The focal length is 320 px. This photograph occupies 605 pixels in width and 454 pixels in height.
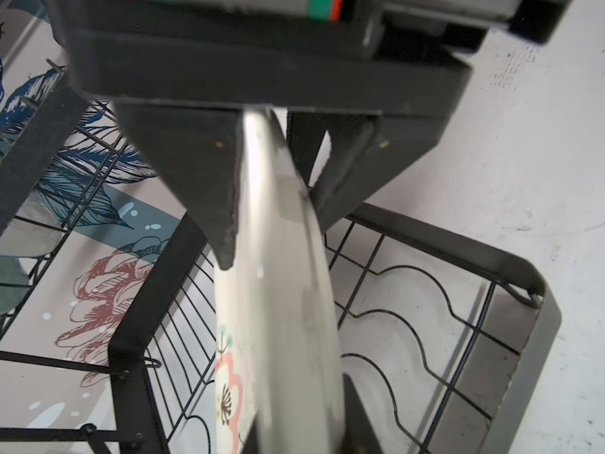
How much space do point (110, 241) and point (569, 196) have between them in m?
0.602

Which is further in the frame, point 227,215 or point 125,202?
point 125,202

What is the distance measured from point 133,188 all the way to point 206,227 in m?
0.532

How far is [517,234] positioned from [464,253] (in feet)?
0.186

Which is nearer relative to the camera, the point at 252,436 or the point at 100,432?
the point at 252,436

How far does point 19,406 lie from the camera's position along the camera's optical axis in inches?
20.48

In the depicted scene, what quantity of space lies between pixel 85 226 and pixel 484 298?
56.2 centimetres

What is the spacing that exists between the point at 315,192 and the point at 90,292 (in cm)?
58.4

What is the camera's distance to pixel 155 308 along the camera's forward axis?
455 mm

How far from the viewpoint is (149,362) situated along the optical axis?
0.439 meters

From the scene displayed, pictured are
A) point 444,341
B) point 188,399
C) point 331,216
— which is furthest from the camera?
point 188,399

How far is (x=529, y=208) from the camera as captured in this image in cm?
22.0

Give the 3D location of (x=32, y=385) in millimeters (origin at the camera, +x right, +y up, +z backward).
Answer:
(-427, -232, -524)

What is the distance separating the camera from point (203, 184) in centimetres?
6.7

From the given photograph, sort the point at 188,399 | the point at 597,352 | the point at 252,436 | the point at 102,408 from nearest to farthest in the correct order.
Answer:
1. the point at 252,436
2. the point at 597,352
3. the point at 188,399
4. the point at 102,408

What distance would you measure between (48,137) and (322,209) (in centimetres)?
17.3

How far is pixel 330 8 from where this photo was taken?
0.045 m

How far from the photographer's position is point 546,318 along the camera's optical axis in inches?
5.76

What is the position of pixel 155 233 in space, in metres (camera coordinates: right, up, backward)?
(-0.264, -0.008, -0.576)

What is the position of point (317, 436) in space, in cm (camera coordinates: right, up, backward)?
(0.3, -3.9, -6.7)

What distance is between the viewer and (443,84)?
0.059 meters

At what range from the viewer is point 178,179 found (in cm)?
6.4

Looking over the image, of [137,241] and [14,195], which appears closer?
[14,195]
